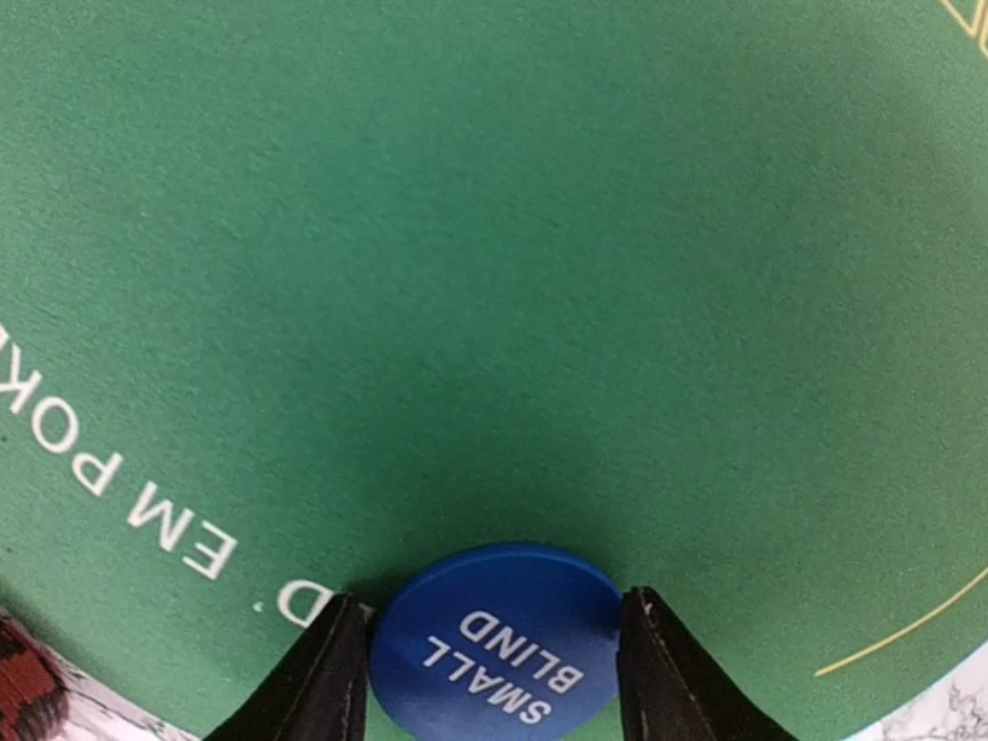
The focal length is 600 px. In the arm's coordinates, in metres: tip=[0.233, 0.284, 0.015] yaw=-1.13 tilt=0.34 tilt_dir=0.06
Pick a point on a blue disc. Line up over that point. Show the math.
Blue disc: pixel (496, 646)
Spot straight below the gripper: (495, 623)
Offset right in the image ≈ 0.000 m
Offset up in the image ≈ -0.001 m
Image right, in the arm's axes = (cos(yaw), sin(yaw)) = (cos(-1.13), sin(-1.13)) = (0.427, -0.904)
Image up, in the arm's axes = (-sin(yaw), cos(yaw)) = (0.904, 0.427)
Move = offset right × image right + offset up × image up = 0.000 × (0.427, -0.904) + (-0.001) × (0.904, 0.427) = (-0.001, 0.000) m
Target = tip + move = (0.233, 0.284) + (-0.001, 0.000) = (0.232, 0.284) m
Distance to move = √((-0.001)² + 0.000²) = 0.001 m
Lined up already (within 0.02 m)? 0.001 < 0.02, so yes
